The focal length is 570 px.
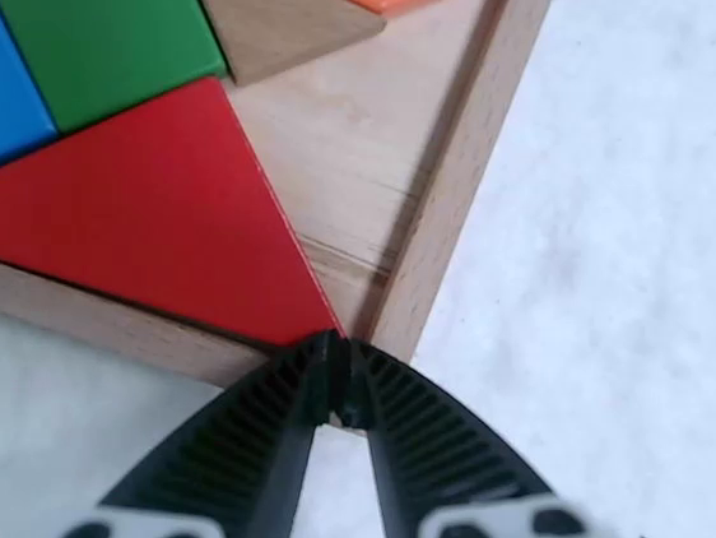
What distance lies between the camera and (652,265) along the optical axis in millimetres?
150

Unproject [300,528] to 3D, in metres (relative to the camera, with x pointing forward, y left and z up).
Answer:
(0.138, 0.014, -0.062)

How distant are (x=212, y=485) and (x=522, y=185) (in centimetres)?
9.9

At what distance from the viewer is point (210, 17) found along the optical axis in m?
0.12

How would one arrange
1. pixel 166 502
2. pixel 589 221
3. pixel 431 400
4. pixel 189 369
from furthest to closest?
pixel 589 221, pixel 189 369, pixel 431 400, pixel 166 502

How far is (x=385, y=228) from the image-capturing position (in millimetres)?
136

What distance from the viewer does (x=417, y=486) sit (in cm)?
8.6

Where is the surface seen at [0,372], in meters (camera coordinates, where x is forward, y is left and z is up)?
(0.128, 0.079, -0.023)

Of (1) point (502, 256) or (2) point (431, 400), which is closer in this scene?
(2) point (431, 400)

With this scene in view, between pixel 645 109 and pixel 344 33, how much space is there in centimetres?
8.1

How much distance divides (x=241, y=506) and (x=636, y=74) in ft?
0.46

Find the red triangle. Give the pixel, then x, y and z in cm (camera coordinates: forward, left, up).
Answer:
(154, 214), at (12.4, 4.3, 1.2)

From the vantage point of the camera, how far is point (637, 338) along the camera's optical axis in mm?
149

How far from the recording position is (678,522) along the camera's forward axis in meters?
0.15

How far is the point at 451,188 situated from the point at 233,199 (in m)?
0.05

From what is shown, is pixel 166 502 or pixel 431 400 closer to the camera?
pixel 166 502

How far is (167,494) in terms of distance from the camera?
8.5cm

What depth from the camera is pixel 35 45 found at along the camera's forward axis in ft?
0.39
